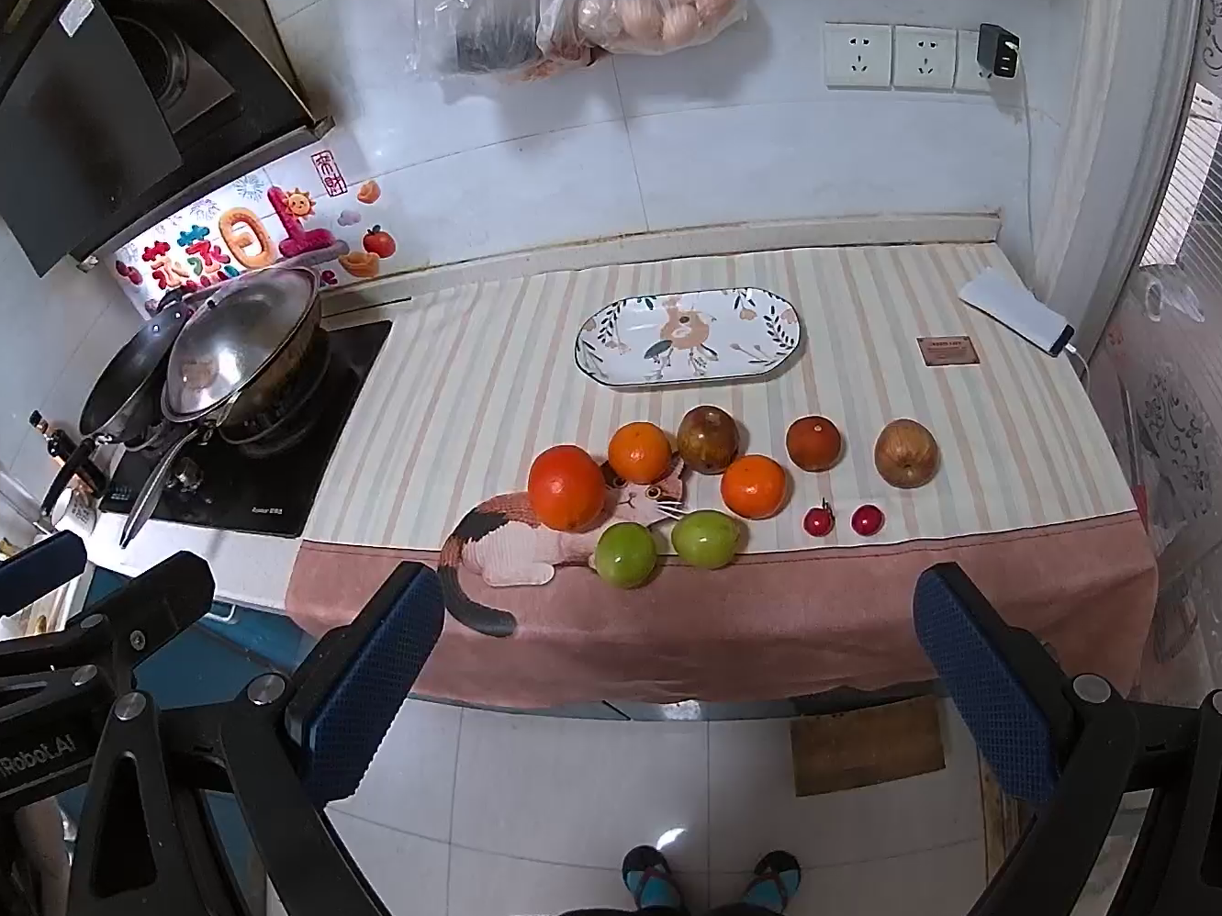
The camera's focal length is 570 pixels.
[request] If this photo were flipped top-to-bottom, would the apple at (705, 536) be to the right or left of the small card at (939, 350)?
[reply] left
[request] If the apple tows the small card at (939, 350) behind it, which way is the pair heading in the image, left or right?
[reply] left
[request] Shooting from very close at one fixed distance, which of the apple or the patterned oval plate at (700, 333) would need fewer photos stitched together to cover all of it?
[reply] the apple
[request] If someone viewed this photo upside down, would the apple look higher than the small card at (939, 350) to them?
[reply] yes
